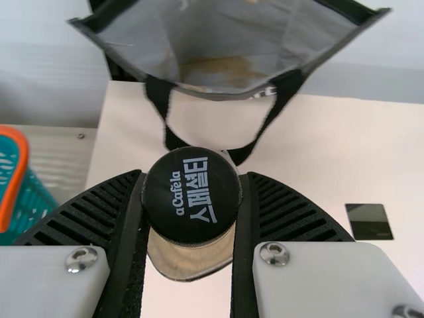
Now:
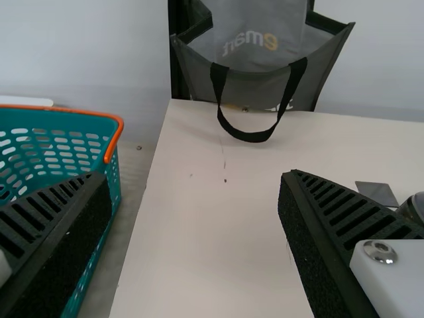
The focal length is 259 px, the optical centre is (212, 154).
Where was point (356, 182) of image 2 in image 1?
[346, 205]
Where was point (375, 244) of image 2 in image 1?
on the gripper
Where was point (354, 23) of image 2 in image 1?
[387, 10]
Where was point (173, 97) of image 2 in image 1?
[112, 77]
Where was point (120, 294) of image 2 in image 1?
out of view
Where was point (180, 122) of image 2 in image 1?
[123, 122]
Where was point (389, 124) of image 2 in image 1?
[391, 110]
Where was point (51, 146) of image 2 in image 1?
out of view
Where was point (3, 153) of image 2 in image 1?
out of view
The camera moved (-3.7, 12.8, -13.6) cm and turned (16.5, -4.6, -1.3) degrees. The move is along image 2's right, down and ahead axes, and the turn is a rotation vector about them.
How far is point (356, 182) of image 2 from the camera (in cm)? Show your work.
In image 1: (346, 205)
Lens distortion: small
With the camera's turn undone = (346, 205) rotated by (-16.5, 4.6, 1.3) degrees = (389, 299)
Parallax in y = 299 - 182 = 117 px
Pixels from centre = 299 - 154 = 145 px
Depth = (focal length * move down - pixels from centre * move ahead) / parallax = (259 * 12.8 - 145 * (-13.6)) / 117 = (3315.2 - (-1972)) / 117 = 5287.2 / 117 = 45.2 cm
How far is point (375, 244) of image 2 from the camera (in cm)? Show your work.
In image 1: it moves with the camera, so can't triangulate
Depth by eye ~ 6.7 cm
